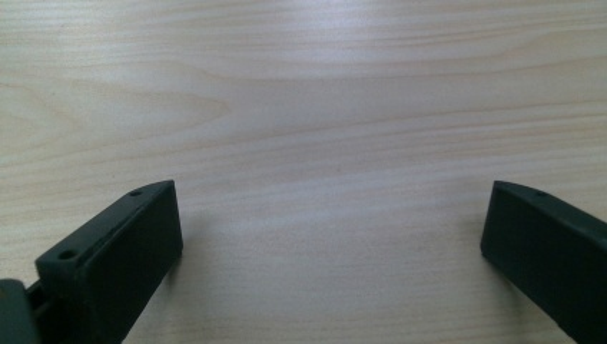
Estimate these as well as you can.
Question: I'd like to know the distance between point (x=43, y=115) and point (x=39, y=32). Give it in cm. Tell me briefly.
Answer: Best guess: 4.9 cm.

Question: Say how far point (x=388, y=115) is from point (x=126, y=235). Give it in cm. Tell me briefly.
Answer: Straight line: 9.5 cm.

Question: Which lies at a shorter distance from the camera: point (x=126, y=235) or point (x=430, y=225)? Tell me briefly.
Answer: That would be point (x=126, y=235).

